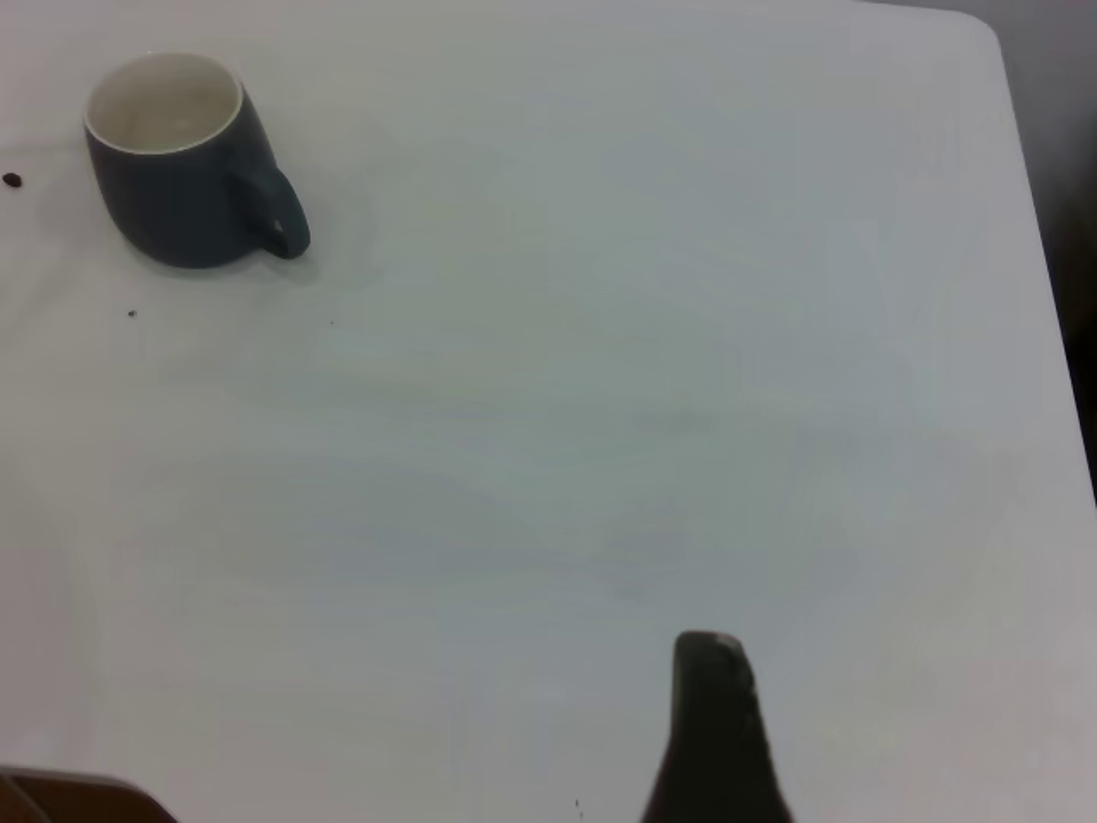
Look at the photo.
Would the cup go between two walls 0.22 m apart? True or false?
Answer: true
